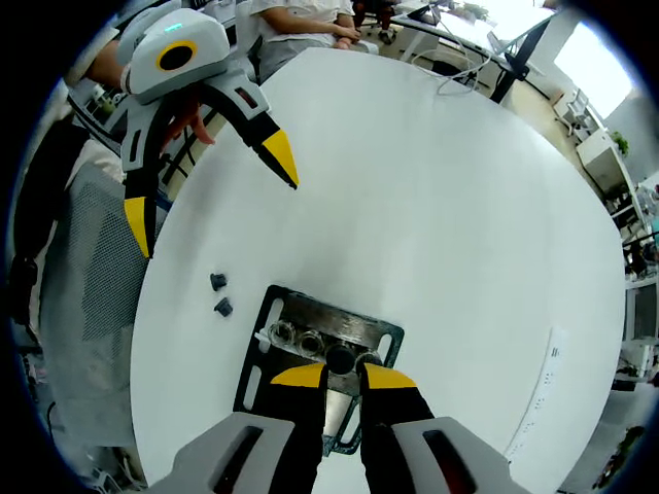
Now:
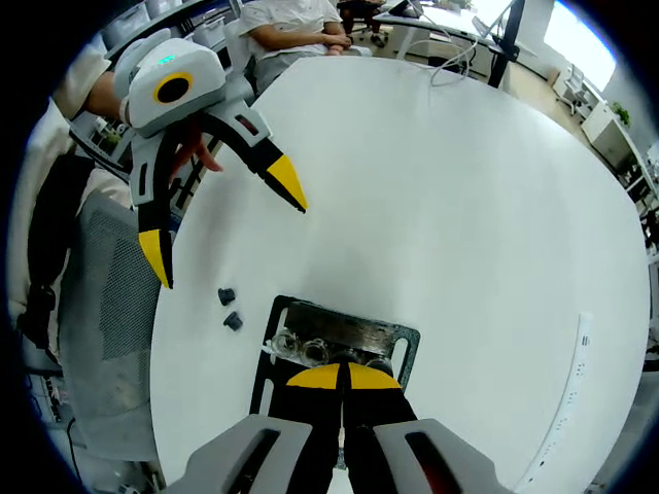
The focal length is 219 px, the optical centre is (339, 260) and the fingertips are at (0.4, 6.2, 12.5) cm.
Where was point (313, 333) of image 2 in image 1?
[308, 325]
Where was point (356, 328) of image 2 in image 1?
[347, 322]
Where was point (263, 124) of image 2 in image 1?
[262, 98]
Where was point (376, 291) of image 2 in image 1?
[366, 286]
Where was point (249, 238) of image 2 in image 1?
[242, 222]
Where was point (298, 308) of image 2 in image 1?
[294, 299]
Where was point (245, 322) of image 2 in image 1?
[235, 309]
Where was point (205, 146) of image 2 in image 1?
[200, 119]
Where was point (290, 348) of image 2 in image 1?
[285, 337]
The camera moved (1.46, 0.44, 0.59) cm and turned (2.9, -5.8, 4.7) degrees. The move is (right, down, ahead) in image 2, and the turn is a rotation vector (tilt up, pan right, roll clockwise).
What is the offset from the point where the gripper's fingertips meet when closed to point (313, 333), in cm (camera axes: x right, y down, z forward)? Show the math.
In image 1: (308, 325)
Lens distortion: small
With the camera's turn undone = (308, 325) rotated by (-2.9, 5.8, -4.7) degrees = (336, 338)
Disparity in x = 336 - 313 = 23 px
Pixels from centre = 336 - 339 = -3 px
Depth = (focal length * move right - pixels from centre * move ahead) / disparity = (219 * 1.46 - (-3) * 0.59) / 23 = (319.74 - (-1.77)) / 23 = 321.51 / 23 = 14.0 cm
Right of the camera ≈ -1.7 cm
Down from the camera ≈ 4.9 cm
Offset = (right, down, depth) - fingertips = (-1.7, 4.9, 14.0) - (0.4, 6.2, 12.5) = (-2.1, -1.3, 1.5) cm
Would closing now pinch that exact spot? maybe
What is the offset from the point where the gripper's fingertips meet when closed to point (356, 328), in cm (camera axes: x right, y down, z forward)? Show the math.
In image 1: (347, 322)
Lens distortion: small
With the camera's turn undone = (347, 322) rotated by (-2.9, 5.8, -4.7) degrees = (375, 333)
Disparity in x = 375 - 356 = 19 px
Pixels from centre = 375 - 339 = 36 px
Depth = (focal length * move right - pixels from centre * move ahead) / disparity = (219 * 1.46 - 36 * 0.59) / 19 = (319.74 - 21.24) / 19 = 298.5 / 19 = 15.7 cm
Right of the camera ≈ 1.3 cm
Down from the camera ≈ 5.1 cm
Offset = (right, down, depth) - fingertips = (1.3, 5.1, 15.7) - (0.4, 6.2, 12.5) = (0.9, -1.1, 3.2) cm
Would closing now pinch that exact spot? no
